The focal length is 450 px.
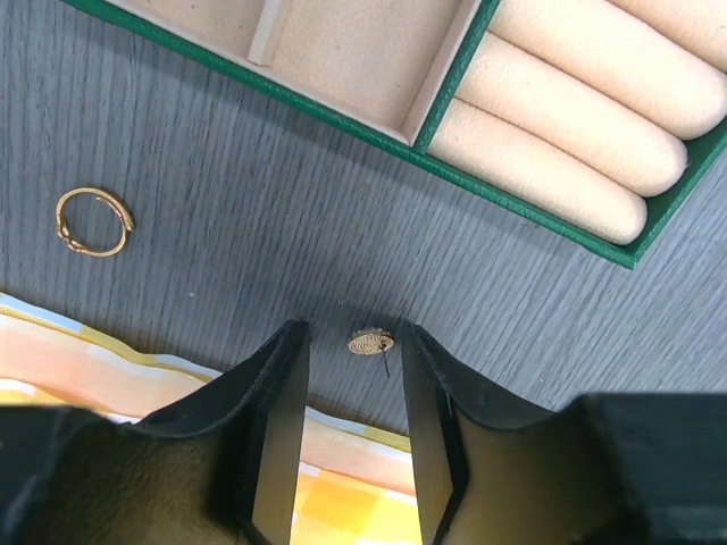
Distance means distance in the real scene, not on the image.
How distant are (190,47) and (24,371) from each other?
127 mm

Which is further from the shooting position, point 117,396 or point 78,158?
point 117,396

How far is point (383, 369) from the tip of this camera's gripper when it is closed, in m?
0.021

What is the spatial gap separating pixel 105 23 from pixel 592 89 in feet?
0.407

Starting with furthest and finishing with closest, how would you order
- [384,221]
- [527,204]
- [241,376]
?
[384,221] → [527,204] → [241,376]

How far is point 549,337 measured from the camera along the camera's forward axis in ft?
0.507

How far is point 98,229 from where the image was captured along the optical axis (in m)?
0.137

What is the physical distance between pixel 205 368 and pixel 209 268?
0.037 m

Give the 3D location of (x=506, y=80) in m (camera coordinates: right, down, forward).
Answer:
(0.033, -0.046, 0.104)

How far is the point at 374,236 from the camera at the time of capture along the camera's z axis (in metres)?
0.139

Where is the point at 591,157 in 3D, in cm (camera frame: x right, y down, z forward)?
(5.7, -3.0, 11.1)

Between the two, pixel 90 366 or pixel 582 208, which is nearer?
pixel 582 208

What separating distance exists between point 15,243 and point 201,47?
94mm

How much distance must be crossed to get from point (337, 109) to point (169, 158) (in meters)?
0.056

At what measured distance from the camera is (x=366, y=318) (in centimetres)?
15.0

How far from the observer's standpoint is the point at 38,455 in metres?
0.031

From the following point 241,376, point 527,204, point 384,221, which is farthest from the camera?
point 384,221

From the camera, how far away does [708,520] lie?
0.095 feet

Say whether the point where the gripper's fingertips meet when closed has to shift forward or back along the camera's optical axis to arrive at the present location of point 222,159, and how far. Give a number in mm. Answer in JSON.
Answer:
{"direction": "back", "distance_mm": 20}

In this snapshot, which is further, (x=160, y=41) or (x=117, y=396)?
(x=117, y=396)

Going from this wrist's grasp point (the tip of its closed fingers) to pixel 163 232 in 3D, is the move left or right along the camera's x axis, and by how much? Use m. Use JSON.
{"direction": "left", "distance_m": 0.059}

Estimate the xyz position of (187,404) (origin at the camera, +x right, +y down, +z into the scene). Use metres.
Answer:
(-0.030, 0.022, 0.077)

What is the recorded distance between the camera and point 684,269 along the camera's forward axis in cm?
14.5

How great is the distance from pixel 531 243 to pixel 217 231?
98 millimetres

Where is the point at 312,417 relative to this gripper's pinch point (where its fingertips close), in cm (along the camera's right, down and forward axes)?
(-1.5, 3.3, 1.2)

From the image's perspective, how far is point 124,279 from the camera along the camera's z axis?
0.471ft

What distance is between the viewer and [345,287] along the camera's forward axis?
0.478 feet
